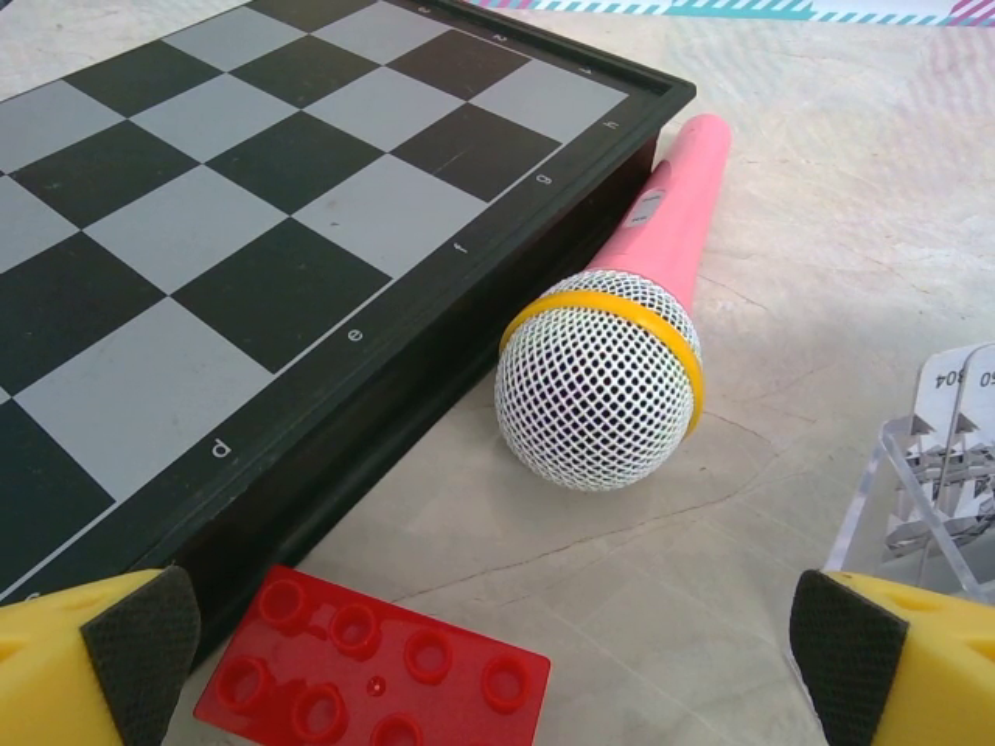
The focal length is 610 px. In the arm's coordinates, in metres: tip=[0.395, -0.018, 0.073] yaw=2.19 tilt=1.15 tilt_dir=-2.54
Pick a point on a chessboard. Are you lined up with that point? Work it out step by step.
Chessboard: at (282, 218)
Where the gripper would land, going straight down: (485, 668)
Gap right in the picture ≈ -0.058 m
Gap up in the picture ≈ 0.110 m
Picture right, in the arm's axes = (cos(yaw), sin(yaw)) = (cos(2.19), sin(2.19)) = (-0.580, 0.814)
Picture up, in the arm's axes = (-sin(yaw), cos(yaw)) = (-0.814, -0.580)
Move = gap right * picture right + gap up * picture up = -0.058 * (-0.580, 0.814) + 0.110 * (-0.814, -0.580) = (-0.056, -0.111) m
New position = tip + move = (0.395, -0.018) + (-0.056, -0.111) = (0.339, -0.129) m
Length of the move = sqrt((-0.056)^2 + (-0.111)^2) = 0.124 m
Lined up (within 0.02 m)? 0.124 >= 0.02, so no
